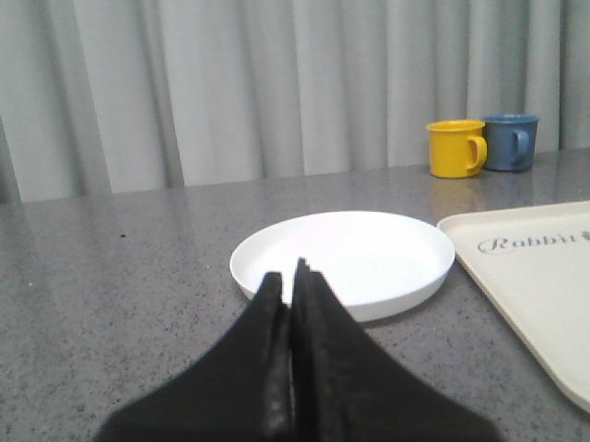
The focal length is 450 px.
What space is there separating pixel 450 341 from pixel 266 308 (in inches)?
8.48

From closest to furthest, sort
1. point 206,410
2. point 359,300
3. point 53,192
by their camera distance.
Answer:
1. point 206,410
2. point 359,300
3. point 53,192

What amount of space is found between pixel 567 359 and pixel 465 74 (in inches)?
21.18

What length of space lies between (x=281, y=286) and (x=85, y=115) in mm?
691

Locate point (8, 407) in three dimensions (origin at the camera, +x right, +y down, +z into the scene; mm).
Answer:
(-166, 120, 263)

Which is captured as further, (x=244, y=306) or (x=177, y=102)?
(x=177, y=102)

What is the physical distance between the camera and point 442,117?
71.4 cm

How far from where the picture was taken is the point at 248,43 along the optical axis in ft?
2.21

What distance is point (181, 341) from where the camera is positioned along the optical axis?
1.018ft

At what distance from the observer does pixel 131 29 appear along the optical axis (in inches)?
25.90

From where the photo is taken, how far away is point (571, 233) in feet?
1.32

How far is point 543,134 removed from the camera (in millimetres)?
708

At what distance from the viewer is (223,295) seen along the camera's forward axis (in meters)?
0.37

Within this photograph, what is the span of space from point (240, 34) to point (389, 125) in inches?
10.40

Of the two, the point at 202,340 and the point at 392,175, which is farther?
the point at 392,175

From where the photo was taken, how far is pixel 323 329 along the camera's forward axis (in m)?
0.09

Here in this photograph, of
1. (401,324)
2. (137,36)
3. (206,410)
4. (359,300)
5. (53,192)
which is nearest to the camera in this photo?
(206,410)

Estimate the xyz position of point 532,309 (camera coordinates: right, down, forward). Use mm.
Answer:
(154, 71, 296)

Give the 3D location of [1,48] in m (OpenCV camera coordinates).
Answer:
(-0.423, -0.219, 0.654)

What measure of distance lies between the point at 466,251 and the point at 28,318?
368 mm

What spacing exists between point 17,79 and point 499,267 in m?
0.69

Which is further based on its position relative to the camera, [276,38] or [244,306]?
[276,38]

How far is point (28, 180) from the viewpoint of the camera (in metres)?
0.72
